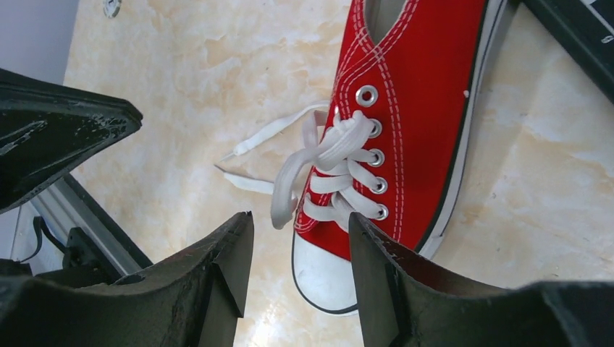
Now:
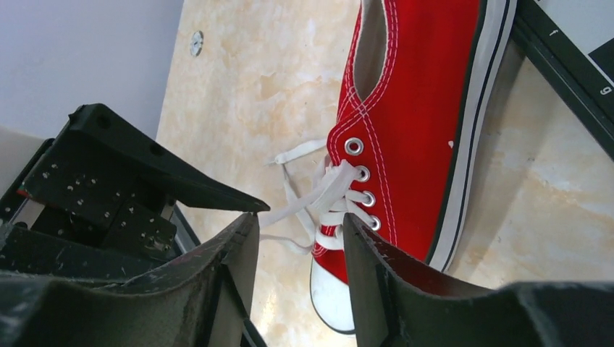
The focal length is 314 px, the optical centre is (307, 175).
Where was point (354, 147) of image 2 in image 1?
[367, 96]
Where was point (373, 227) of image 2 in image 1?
[378, 191]
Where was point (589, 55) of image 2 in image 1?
[591, 5]
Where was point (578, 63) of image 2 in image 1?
[580, 13]
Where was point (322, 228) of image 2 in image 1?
[313, 197]
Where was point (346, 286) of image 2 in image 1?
[342, 260]
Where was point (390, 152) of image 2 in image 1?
[407, 102]
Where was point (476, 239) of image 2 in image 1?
[471, 198]
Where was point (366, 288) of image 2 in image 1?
on the gripper
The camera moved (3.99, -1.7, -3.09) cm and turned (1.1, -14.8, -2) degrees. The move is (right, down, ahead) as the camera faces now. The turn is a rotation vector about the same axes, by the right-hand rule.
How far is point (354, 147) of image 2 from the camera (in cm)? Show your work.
Match in image 1: (367, 96)
Lens distortion: small
Without the rotation = (367, 96) rotated by (-1.1, 14.8, 2) degrees = (460, 99)
Disparity in x = 460 − 354 = 106 px
Pixels from centre = 460 − 307 = 153 px
Depth = (focal length × move right − pixels from centre × move ahead) / disparity = (314 × 3.99 − 153 × (-3.09)) / 106 = (1252.86 − (-472.77)) / 106 = 1725.63 / 106 = 16.3 cm
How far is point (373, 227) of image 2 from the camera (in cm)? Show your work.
Match in image 1: (378, 191)
Lens distortion: small
Without the rotation = (378, 191) rotated by (-1.1, 14.8, 2) degrees = (470, 203)
Disparity in x = 470 − 373 = 97 px
Pixels from centre = 470 − 307 = 163 px
Depth = (focal length × move right − pixels from centre × move ahead) / disparity = (314 × 3.99 − 163 × (-3.09)) / 97 = (1252.86 − (-503.67)) / 97 = 1756.53 / 97 = 18.1 cm
